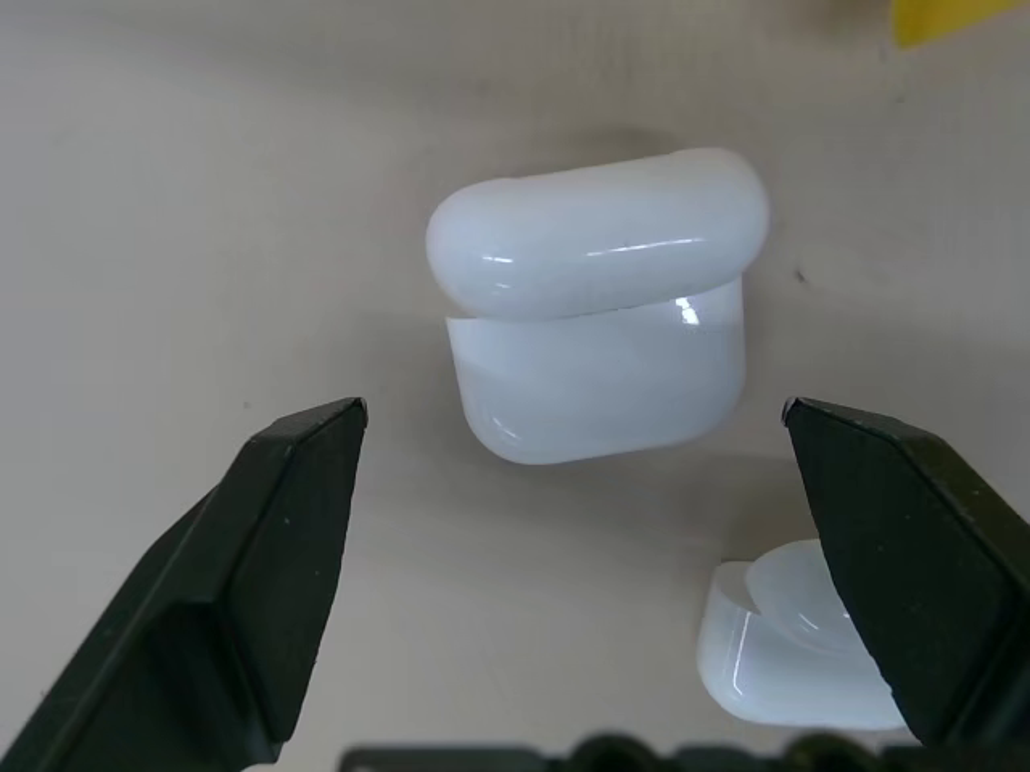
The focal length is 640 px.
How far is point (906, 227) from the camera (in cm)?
10.5
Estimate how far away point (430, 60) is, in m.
0.097
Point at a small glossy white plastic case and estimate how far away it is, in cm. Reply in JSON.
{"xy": [596, 277], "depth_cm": 8.5}
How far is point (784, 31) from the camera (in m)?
0.096
